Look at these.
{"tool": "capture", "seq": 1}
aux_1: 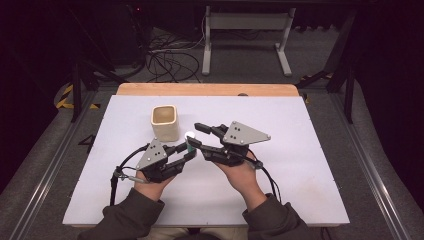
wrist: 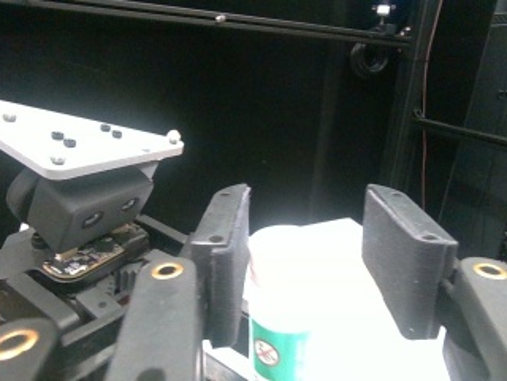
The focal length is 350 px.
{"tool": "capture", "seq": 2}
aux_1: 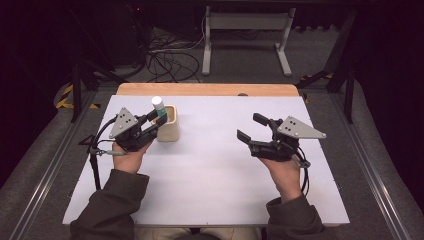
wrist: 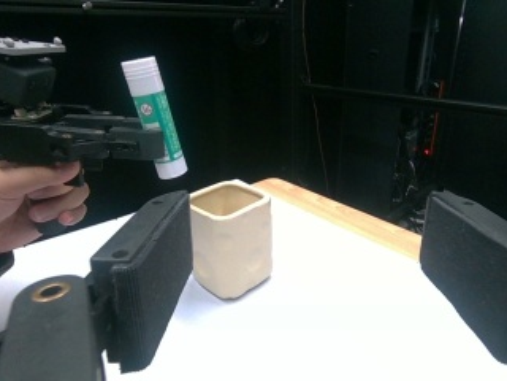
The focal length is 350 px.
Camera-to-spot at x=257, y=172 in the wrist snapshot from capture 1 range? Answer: 129 cm.
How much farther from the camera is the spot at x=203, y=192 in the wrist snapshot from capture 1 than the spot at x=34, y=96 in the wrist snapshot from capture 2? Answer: 95 cm.
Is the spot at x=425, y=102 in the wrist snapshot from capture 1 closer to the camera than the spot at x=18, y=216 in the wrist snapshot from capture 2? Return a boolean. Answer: False
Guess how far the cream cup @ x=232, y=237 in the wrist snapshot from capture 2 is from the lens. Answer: 35 cm.
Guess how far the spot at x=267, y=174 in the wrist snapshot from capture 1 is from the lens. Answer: 131 cm.
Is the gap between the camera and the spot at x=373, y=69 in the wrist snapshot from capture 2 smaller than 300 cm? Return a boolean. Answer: True
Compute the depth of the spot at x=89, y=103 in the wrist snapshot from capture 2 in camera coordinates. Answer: 112 cm.
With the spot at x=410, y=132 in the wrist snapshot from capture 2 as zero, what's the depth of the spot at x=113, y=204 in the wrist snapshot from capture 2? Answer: -70 cm.
